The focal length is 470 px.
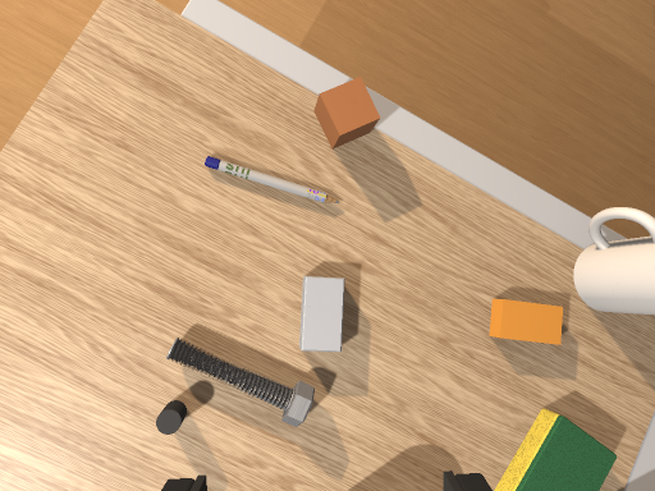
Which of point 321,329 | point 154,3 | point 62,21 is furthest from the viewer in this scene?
point 62,21

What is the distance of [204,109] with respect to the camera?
0.43 meters

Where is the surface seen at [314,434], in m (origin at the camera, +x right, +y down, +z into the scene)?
(-0.012, 0.166, 0.415)

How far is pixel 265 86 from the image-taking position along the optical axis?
0.44 metres

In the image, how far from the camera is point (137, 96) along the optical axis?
16.50 inches

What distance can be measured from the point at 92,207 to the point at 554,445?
1.478 ft

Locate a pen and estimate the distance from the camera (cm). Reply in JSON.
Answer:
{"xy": [268, 180], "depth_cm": 42.0}

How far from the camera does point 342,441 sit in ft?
1.37

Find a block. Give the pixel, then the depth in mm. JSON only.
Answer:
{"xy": [321, 313], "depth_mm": 402}

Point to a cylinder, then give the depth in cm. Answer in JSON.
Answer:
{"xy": [172, 417], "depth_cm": 36.9}

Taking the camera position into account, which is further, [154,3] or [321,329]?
[154,3]

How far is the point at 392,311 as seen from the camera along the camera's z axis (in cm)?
43.6

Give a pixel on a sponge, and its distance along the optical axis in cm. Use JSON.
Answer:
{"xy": [557, 458], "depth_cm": 41.4}

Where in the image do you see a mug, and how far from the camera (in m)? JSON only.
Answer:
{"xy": [618, 266], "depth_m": 0.410}

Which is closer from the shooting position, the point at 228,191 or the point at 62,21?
the point at 228,191

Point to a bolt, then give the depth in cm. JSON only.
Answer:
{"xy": [252, 382], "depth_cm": 38.8}

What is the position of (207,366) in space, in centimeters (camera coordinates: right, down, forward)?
(-9.7, 9.9, 38.6)

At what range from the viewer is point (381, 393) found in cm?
42.8

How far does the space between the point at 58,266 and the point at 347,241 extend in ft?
0.81

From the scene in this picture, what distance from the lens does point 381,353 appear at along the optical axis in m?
0.43

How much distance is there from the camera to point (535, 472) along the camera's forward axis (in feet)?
1.34

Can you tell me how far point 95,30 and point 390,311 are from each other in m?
0.36

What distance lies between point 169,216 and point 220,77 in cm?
13.6
